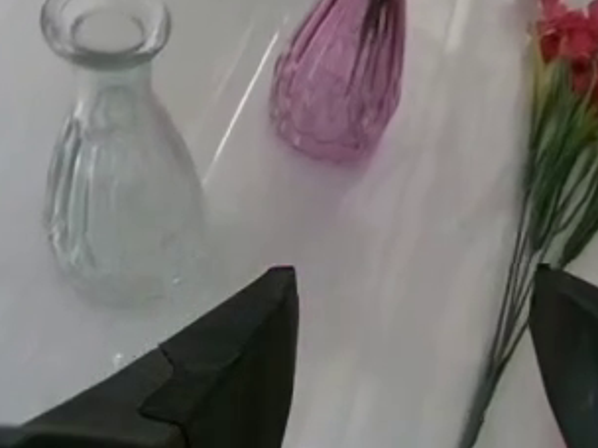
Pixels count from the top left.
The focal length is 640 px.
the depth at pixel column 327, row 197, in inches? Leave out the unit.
14.0
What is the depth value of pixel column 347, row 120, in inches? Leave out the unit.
13.1
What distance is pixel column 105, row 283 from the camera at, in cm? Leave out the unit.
29.2
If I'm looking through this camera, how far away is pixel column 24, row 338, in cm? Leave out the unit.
29.5
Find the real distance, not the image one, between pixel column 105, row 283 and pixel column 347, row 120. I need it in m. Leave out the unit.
0.143
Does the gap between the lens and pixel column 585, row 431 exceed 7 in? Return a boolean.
false
